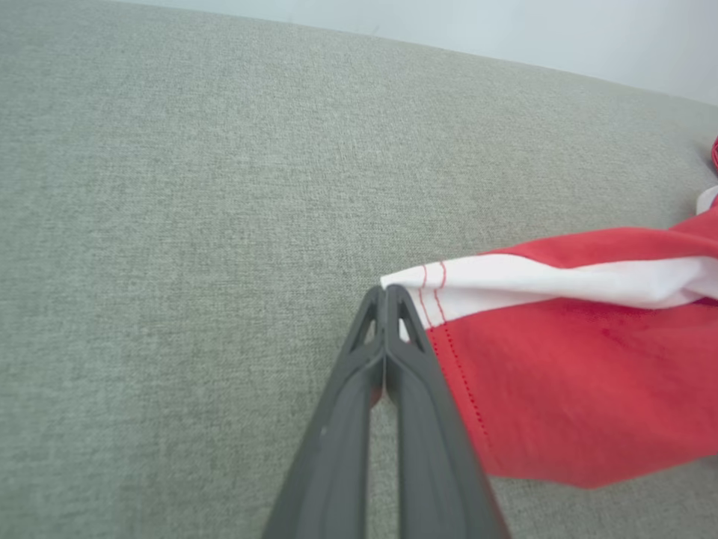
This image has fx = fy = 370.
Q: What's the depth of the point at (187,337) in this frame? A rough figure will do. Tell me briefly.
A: The distance from the camera to the point at (187,337) is 0.12 m.
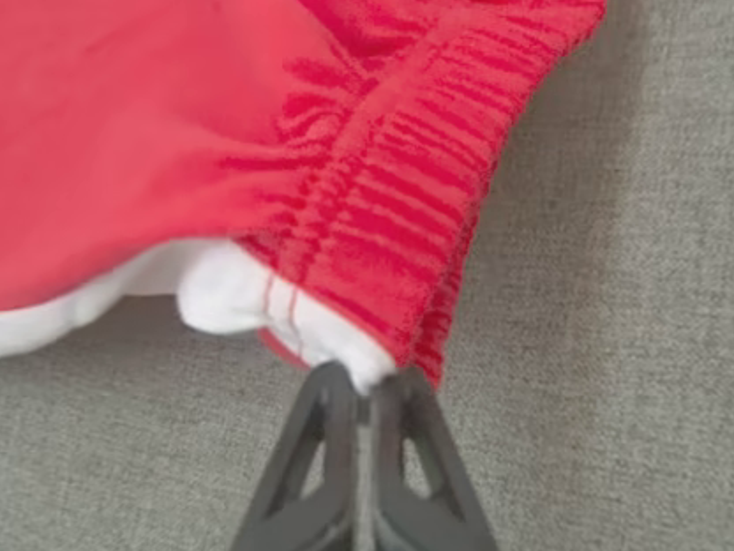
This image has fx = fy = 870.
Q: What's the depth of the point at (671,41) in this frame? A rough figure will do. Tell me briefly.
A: The distance from the camera to the point at (671,41) is 0.16 m.
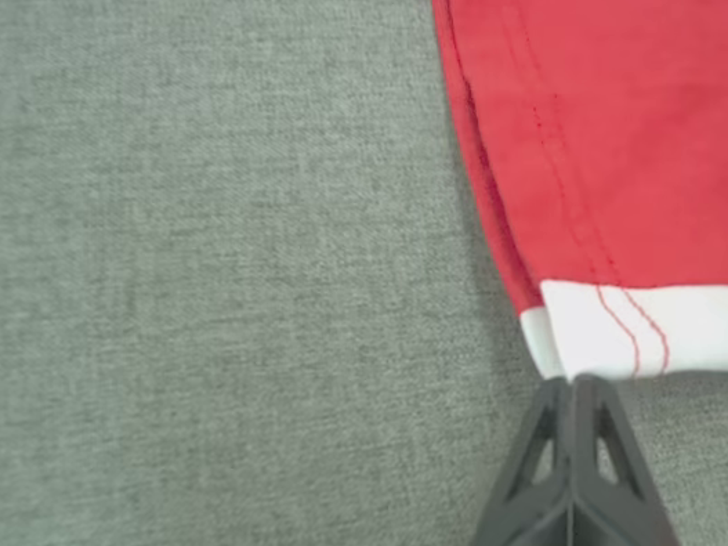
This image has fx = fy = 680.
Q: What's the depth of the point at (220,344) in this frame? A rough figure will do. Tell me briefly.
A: The distance from the camera to the point at (220,344) is 0.13 m.
